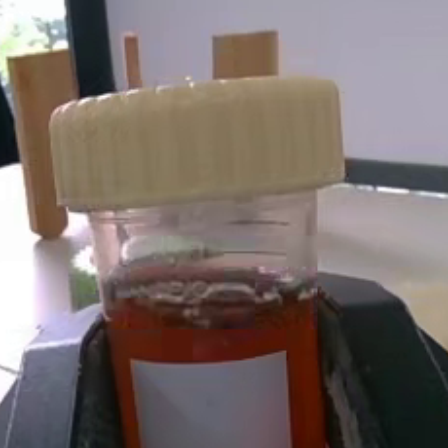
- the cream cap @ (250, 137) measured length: 3 cm.
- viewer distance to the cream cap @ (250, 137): 8 cm.
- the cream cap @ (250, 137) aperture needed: 1 cm.
